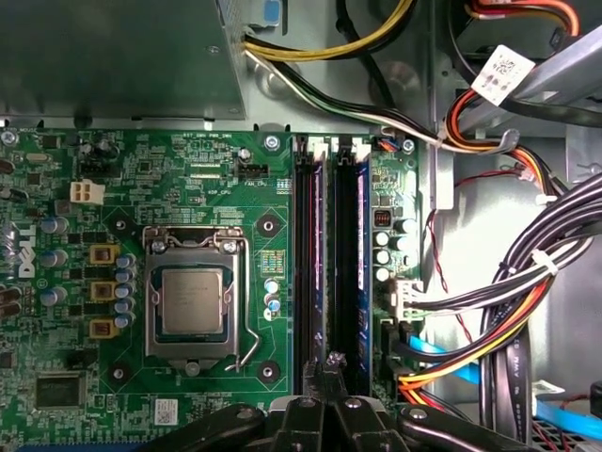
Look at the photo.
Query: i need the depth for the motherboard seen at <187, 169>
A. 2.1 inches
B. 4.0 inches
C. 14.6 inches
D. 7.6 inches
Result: D.
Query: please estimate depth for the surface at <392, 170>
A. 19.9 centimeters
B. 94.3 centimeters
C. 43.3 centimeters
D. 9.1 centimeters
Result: A.
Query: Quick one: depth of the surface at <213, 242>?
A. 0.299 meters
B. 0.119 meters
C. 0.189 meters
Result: C.
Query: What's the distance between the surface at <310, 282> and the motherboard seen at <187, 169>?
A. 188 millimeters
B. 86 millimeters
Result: B.
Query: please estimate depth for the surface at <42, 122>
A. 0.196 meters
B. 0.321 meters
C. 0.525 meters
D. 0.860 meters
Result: A.
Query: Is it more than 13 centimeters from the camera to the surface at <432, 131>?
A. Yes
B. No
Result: A.
